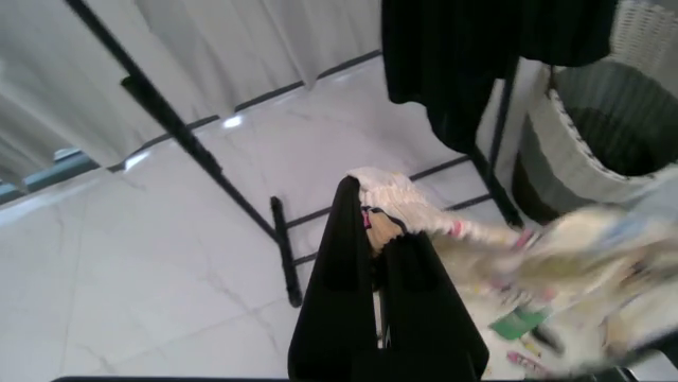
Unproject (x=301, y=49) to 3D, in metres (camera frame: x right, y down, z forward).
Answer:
(-0.147, -0.582, 1.408)

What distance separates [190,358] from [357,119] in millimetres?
1020

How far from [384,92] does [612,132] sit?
2.593 feet

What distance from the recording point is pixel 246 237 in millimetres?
1219

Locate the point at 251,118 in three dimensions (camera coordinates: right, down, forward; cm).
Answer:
(-37.8, -32.4, 152.1)

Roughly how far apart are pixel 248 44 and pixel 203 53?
0.578 ft

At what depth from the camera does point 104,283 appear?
1236 mm

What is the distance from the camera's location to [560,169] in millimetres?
723

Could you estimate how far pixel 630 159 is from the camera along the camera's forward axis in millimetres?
957

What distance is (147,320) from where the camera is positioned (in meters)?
1.124

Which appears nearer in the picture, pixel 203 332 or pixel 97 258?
pixel 203 332

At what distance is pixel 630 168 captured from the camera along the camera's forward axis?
3.137ft

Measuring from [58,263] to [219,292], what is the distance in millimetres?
725

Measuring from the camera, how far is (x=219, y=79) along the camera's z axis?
142.6cm

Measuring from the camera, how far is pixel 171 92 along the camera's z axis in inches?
55.01

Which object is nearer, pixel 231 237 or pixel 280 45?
pixel 231 237

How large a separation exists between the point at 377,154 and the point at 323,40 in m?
0.559

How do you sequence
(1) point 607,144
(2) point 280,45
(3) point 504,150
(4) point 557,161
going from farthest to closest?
(2) point 280,45 > (3) point 504,150 > (1) point 607,144 > (4) point 557,161

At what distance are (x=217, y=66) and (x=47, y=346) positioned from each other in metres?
1.167

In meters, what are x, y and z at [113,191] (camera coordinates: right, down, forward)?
(-0.954, -0.001, 1.461)

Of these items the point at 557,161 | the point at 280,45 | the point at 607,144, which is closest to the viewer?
the point at 557,161

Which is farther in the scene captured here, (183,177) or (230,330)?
(183,177)

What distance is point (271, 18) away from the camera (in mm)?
1291
